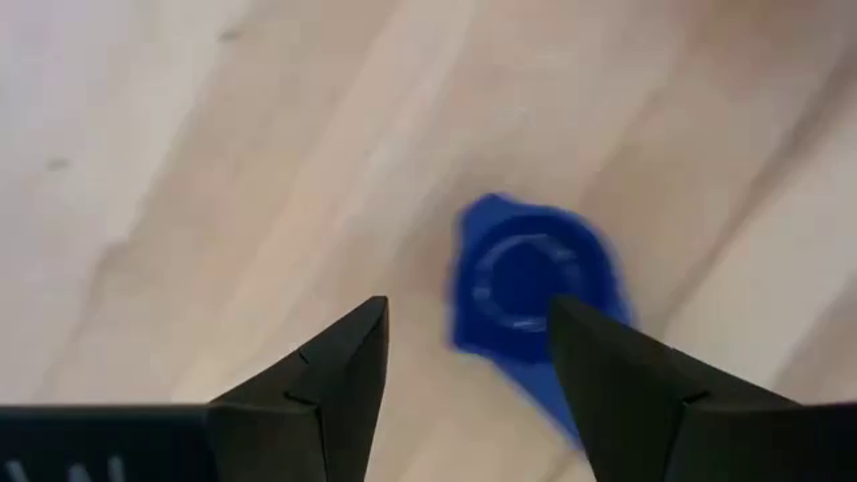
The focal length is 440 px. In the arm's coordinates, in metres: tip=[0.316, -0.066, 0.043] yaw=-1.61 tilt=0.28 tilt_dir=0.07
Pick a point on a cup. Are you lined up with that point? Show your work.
Cup: pixel (528, 284)
Where the gripper would land: (467, 298)
Error right in the picture ≈ 0.020 m
Error up in the picture ≈ 0.005 m
Picture right, in the arm's axes = (cos(yaw), sin(yaw)) = (cos(-1.61), sin(-1.61)) = (-0.039, -0.999)
Picture up, in the arm's axes = (-sin(yaw), cos(yaw)) = (0.999, -0.039)
Move = error right · picture right + error up · picture up = 0.020 · (-0.039, -0.999) + 0.005 · (0.999, -0.039) = (0.004, -0.020) m
Goal = tip + move = (0.316, -0.066) + (0.004, -0.020) = (0.320, -0.086) m
Distance to move = √(0.004² + (-0.020)²) = 0.02040 m
Lined up (within 0.02 m)? 0.02040 ≥ 0.02, so no
